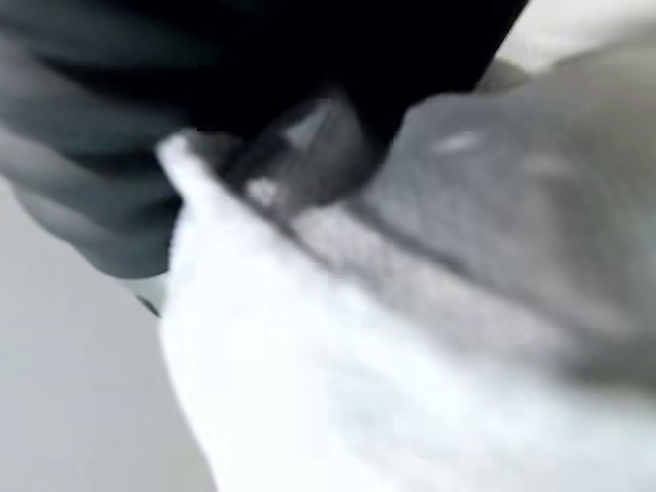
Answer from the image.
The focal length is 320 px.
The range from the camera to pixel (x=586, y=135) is 7.1 cm.
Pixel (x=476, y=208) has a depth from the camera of 6.3 cm.
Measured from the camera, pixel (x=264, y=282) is 6.7 cm away.
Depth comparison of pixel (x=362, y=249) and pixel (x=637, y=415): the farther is pixel (x=362, y=249).
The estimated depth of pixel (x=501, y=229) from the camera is 6.1 cm.
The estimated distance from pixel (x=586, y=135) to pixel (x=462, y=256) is 4.3 cm.
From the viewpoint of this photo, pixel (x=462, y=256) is 6.1 cm away.
